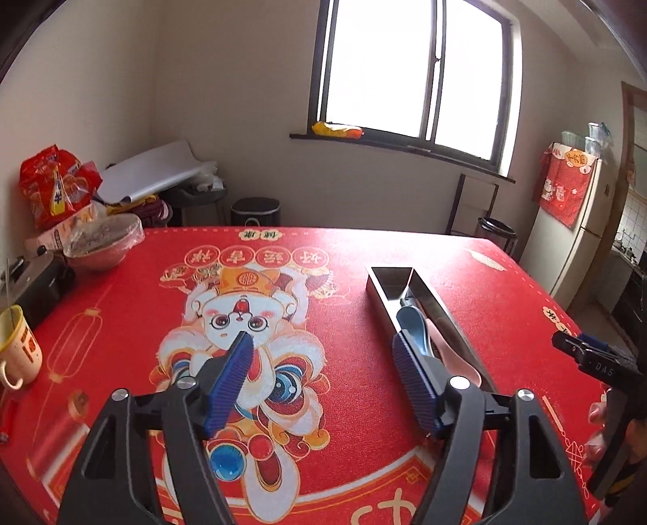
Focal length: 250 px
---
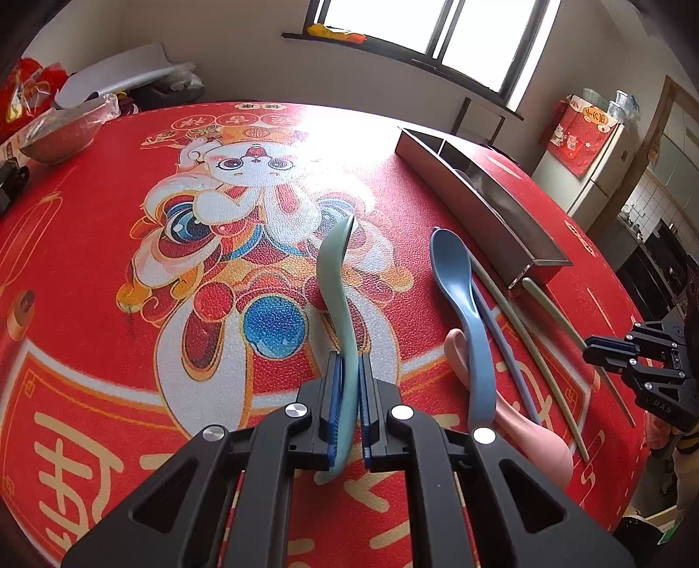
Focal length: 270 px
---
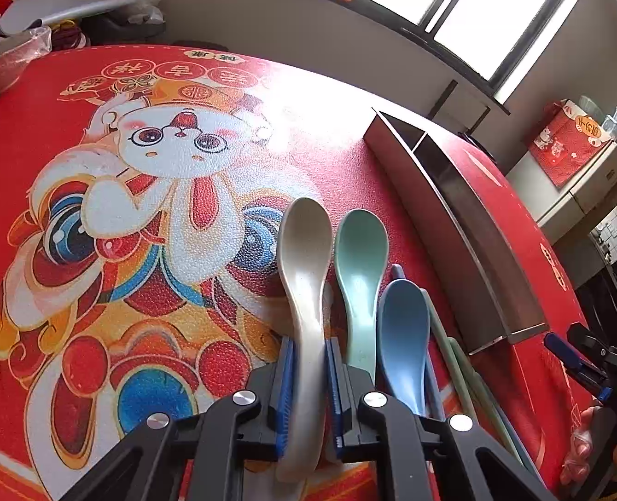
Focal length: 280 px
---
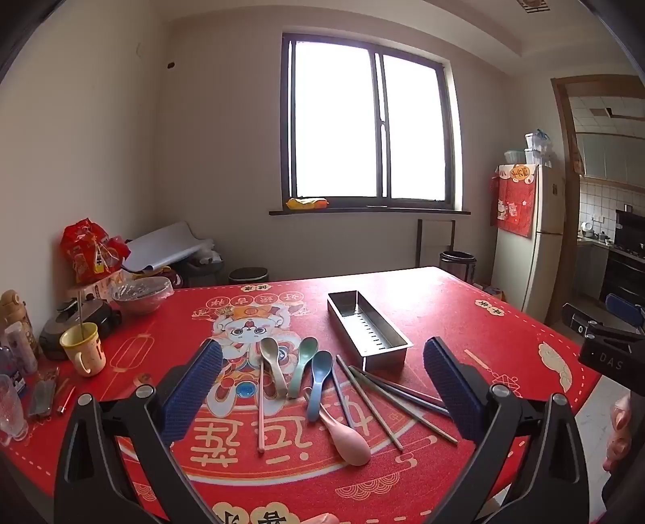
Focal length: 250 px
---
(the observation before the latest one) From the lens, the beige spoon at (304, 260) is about 0.149 m away.
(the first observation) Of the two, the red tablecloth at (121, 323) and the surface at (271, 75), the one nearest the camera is the red tablecloth at (121, 323).
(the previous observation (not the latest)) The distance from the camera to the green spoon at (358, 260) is 0.167 m.
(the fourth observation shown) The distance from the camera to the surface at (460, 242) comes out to 1.795 m.
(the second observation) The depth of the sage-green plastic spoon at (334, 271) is 0.135 m.
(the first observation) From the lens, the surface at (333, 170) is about 1.212 m away.
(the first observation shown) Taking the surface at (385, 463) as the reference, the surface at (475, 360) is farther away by 0.067 m.
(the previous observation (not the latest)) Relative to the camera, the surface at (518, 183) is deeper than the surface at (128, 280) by 1.373 m.
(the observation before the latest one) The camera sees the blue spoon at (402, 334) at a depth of 0.145 m.
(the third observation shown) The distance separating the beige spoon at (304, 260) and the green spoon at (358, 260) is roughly 0.037 m.
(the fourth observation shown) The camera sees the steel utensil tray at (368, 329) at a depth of 0.533 m.
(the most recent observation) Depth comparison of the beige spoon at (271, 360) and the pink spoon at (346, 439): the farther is the beige spoon.
